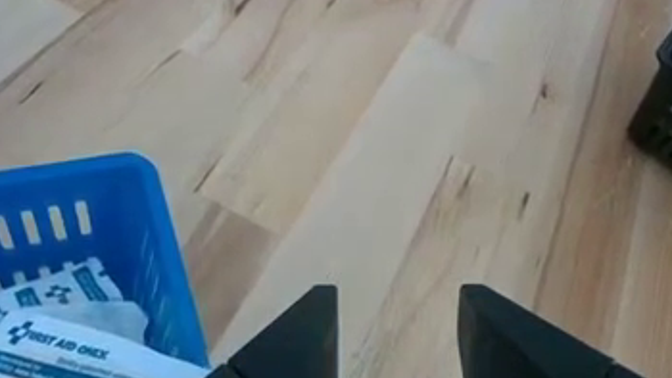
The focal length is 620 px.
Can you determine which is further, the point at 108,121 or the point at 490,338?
the point at 108,121

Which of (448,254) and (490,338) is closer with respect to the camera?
(490,338)

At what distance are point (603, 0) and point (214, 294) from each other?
312mm

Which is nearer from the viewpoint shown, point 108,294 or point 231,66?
point 108,294

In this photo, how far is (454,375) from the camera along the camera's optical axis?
0.730 feet

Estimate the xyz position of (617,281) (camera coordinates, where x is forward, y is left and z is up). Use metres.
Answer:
(0.262, -0.121, -0.040)

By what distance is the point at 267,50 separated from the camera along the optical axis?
0.30 metres

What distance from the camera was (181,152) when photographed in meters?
0.26

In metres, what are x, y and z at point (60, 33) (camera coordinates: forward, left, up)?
(0.283, 0.124, 0.070)

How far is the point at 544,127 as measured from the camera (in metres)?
0.31

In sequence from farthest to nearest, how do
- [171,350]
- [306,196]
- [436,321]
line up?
[306,196] > [436,321] > [171,350]

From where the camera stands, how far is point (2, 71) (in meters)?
0.26

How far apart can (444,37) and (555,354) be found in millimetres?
280

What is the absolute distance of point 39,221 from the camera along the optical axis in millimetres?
180

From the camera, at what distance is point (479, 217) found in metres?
0.27

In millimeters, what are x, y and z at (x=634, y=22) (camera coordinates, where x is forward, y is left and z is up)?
(383, -185, 103)

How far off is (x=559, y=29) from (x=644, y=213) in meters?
0.13

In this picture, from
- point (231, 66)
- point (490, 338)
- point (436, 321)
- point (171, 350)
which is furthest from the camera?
point (231, 66)

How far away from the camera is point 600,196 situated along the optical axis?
29.0cm

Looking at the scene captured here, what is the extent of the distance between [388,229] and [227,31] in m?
0.13

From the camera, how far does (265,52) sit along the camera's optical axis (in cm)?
30.2

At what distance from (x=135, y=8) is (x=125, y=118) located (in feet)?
0.23

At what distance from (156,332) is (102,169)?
5.0 centimetres
